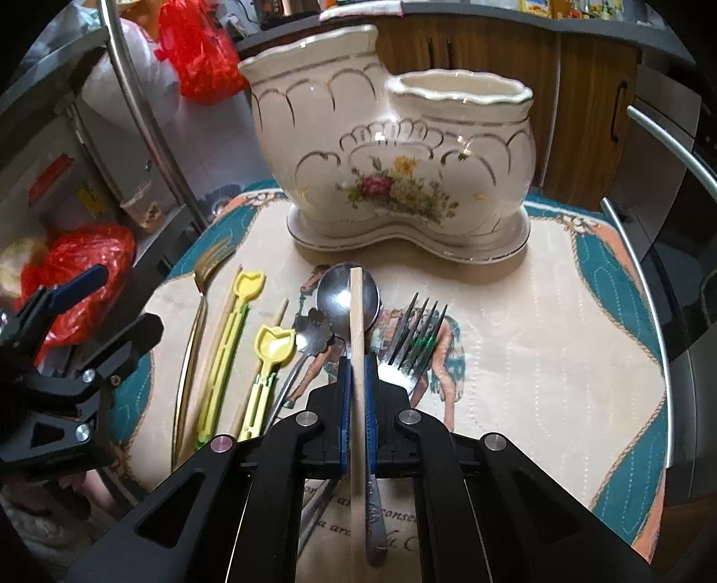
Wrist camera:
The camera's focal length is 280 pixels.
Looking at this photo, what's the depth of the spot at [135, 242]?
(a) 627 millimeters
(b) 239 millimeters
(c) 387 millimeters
c

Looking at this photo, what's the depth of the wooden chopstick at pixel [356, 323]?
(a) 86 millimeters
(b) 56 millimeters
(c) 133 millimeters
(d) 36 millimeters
c

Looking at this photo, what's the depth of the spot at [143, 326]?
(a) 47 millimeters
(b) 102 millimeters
b

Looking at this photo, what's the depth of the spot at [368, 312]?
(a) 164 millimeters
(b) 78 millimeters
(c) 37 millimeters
a

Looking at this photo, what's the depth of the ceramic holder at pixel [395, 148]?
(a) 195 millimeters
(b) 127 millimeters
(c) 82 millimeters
b

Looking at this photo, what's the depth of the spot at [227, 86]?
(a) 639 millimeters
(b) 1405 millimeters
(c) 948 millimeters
a

